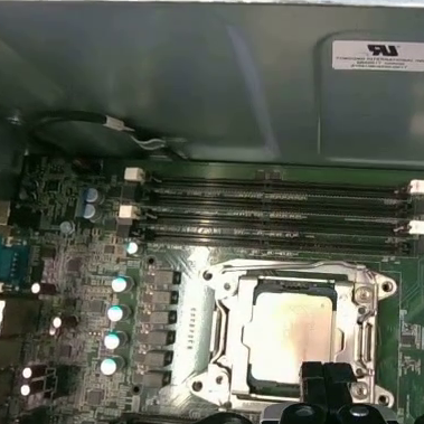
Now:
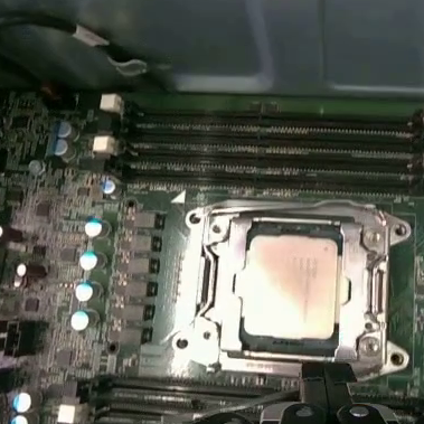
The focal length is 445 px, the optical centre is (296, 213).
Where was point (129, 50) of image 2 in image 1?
[149, 130]
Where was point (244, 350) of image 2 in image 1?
[251, 393]
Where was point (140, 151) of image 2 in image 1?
[159, 215]
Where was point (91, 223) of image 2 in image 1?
[116, 279]
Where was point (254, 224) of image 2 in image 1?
[260, 281]
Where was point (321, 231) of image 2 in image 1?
[318, 288]
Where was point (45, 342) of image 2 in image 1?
[77, 384]
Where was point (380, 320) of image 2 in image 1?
[369, 367]
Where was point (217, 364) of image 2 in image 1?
[228, 404]
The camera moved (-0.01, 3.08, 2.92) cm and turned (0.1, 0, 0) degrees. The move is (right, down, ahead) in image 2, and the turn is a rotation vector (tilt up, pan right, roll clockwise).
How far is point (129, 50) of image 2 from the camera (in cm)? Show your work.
Same point in image 1: (149, 130)
Lens distortion: small
With the camera's turn undone = (149, 130) rotated by (-0.1, 0, 0) degrees = (149, 131)
Shift in y = 131 - 50 = 81 px
Pixels from centre = 131 - 213 = -82 px
Depth = (focal length * move down - pixels from centre * move ahead) / shift = (445 * 3.08 - (-82) * 2.92) / 81 = (1370.6 - (-239.44)) / 81 = 1610.04 / 81 = 19.9 cm
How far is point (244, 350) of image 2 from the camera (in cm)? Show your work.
Same point in image 1: (251, 393)
Lens distortion: small
With the camera's turn undone = (251, 393) rotated by (-0.1, 0, 0) degrees = (251, 394)
Shift in y = 394 - 350 = 44 px
Pixels from centre = 394 - 213 = 181 px
Depth = (focal length * move down - pixels from centre * move ahead) / shift = (445 * 3.08 - 181 * 2.92) / 44 = (1370.6 - 528.52) / 44 = 842.08 / 44 = 19.1 cm
